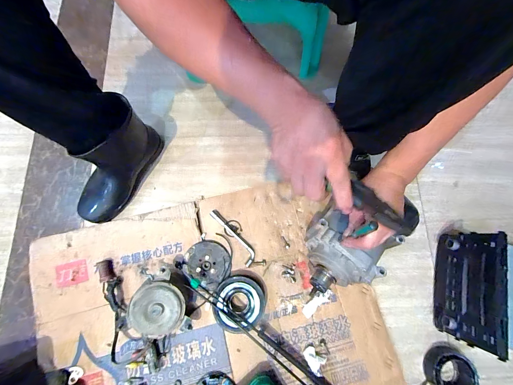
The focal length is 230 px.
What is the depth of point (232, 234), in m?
0.49
